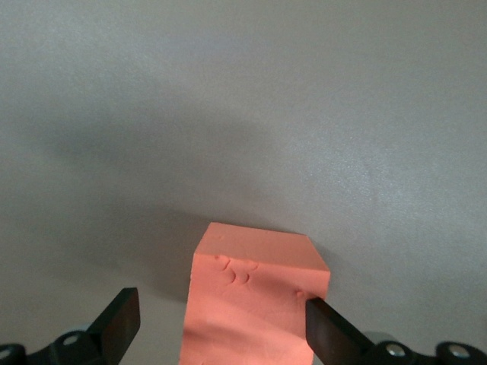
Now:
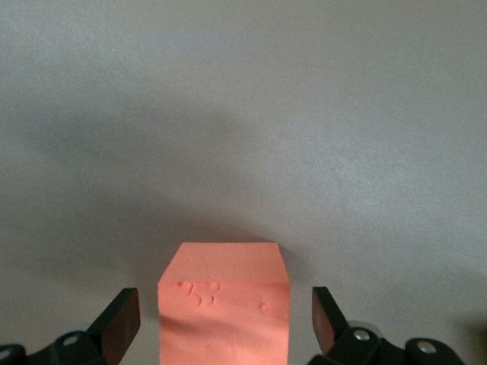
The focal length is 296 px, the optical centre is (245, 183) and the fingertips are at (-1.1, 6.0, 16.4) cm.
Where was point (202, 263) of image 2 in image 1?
[236, 242]
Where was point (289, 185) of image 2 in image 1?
[317, 174]
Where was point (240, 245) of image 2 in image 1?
[270, 233]
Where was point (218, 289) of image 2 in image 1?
[255, 268]
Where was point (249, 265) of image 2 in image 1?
[283, 250]
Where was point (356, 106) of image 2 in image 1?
[389, 93]
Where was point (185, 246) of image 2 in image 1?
[214, 226]
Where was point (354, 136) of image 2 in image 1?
[387, 124]
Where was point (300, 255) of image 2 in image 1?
[328, 247]
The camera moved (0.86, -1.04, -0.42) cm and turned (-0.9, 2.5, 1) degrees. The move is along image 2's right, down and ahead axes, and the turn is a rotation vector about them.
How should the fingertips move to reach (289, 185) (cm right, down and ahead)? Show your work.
Same point in image 1: (317, 174)
Lens distortion: small
Without the rotation = (317, 174) rotated by (0.9, -2.5, -1) degrees = (303, 168)
Parallax in y = 168 − 185 = -17 px
Pixels from centre = 168 − 183 = -15 px
Depth = (focal length × move down − pixels from centre × move ahead) / parallax = (296 × (-1.04) − (-15) × (-0.42)) / (-17) = (-307.84 − 6.3) / (-17) = -314.14 / (-17) = 18.5 cm
Right of the camera = (x − centre x) × depth / focal length = (289 − 245) × 18.5 / 296 = 2.8 cm
Down from the camera = (y − centre y) × depth / focal length = (185 − 183) × 18.5 / 296 = 0.1 cm
Offset = (right, down, depth) − fingertips = (2.8, 0.1, 18.5) − (-1.1, 6.0, 16.4) = (3.9, -5.9, 2.1) cm
Is that point where the fingertips would close? no
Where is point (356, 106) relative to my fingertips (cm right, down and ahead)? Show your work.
Same point in image 1: (389, 93)
Lens distortion: small
Without the rotation = (389, 93) rotated by (0.9, -2.5, -1) degrees = (372, 87)
Parallax in y = 87 − 106 = -19 px
Pixels from centre = 87 − 183 = -96 px
Depth = (focal length × move down − pixels from centre × move ahead) / parallax = (296 × (-1.04) − (-96) × (-0.42)) / (-19) = (-307.84 − 40.32) / (-19) = -348.16 / (-19) = 18.3 cm
Right of the camera = (x − centre x) × depth / focal length = (356 − 245) × 18.3 / 296 = 6.9 cm
Down from the camera = (y − centre y) × depth / focal length = (106 − 183) × 18.3 / 296 = -4.8 cm
Offset = (right, down, depth) − fingertips = (6.9, -4.8, 18.3) − (-1.1, 6.0, 16.4) = (8.0, -10.8, 1.9) cm
Is that point where the fingertips would close? no
